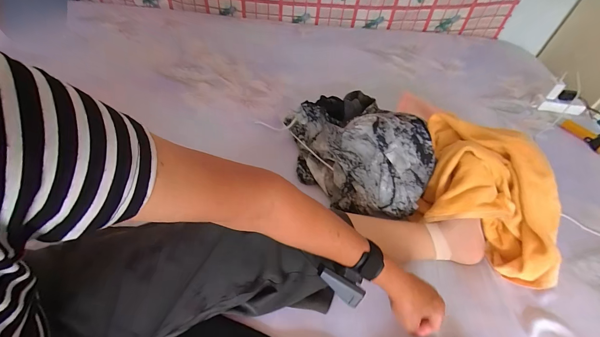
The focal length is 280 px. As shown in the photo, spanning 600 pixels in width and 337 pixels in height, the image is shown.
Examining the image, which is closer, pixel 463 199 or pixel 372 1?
pixel 463 199

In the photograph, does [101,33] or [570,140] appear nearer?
[570,140]

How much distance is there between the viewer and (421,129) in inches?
22.33

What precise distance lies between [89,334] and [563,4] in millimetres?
2160

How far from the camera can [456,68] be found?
3.113ft

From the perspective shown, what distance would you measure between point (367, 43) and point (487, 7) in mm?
510

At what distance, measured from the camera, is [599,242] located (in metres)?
0.559

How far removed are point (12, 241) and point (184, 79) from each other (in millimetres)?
725

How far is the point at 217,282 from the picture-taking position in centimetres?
39.7

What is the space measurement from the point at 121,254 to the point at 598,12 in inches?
61.21

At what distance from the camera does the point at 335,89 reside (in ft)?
2.956

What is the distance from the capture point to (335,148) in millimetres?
603

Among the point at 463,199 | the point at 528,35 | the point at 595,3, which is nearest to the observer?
the point at 463,199

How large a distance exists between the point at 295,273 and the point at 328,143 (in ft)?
0.965

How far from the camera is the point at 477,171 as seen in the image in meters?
0.492

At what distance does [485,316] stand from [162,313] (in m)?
0.509

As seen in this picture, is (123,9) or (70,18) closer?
(70,18)

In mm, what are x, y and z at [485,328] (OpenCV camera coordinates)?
(307, 265, 459)

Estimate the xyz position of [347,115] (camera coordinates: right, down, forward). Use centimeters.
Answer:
(11.3, -12.6, 66.4)

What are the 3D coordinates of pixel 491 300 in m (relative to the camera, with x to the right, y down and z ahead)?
(0.333, 0.229, 0.483)

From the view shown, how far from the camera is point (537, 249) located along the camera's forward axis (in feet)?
1.530

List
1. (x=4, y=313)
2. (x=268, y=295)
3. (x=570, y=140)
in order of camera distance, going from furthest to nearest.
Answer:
1. (x=570, y=140)
2. (x=268, y=295)
3. (x=4, y=313)

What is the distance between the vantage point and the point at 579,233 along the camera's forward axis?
567mm
